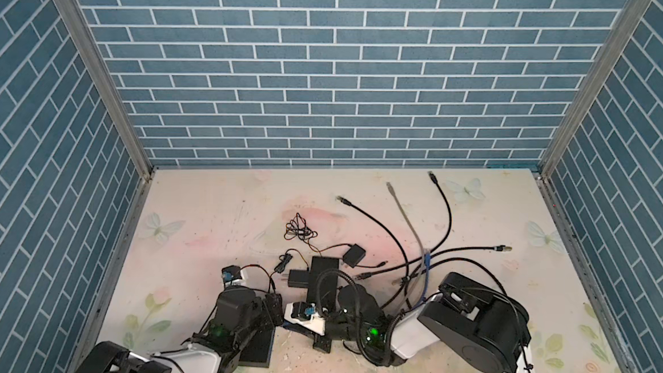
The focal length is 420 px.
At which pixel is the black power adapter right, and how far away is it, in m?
(356, 253), 1.040 m
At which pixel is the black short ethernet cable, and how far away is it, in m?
(342, 200), 1.161 m
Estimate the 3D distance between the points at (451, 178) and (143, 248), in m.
0.87
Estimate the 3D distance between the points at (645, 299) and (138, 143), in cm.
129.4
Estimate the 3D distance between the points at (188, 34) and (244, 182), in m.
0.42
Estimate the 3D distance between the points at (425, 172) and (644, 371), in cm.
68.9
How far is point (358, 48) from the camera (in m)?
0.99
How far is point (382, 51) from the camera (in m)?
0.99
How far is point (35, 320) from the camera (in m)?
0.81
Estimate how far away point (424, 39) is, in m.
0.97
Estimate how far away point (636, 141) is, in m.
0.91
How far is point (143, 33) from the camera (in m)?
0.96
